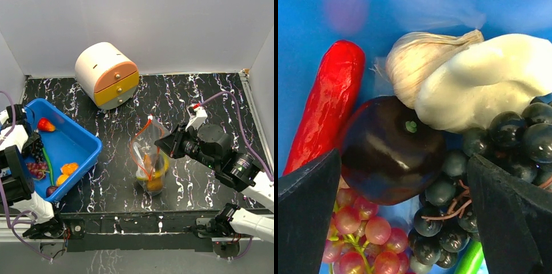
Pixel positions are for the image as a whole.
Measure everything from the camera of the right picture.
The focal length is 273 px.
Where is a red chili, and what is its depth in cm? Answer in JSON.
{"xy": [327, 104], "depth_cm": 16.9}
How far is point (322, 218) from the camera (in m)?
0.122
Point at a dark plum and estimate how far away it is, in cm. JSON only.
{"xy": [391, 149], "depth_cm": 14.2}
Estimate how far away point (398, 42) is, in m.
0.154
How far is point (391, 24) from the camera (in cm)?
17.3
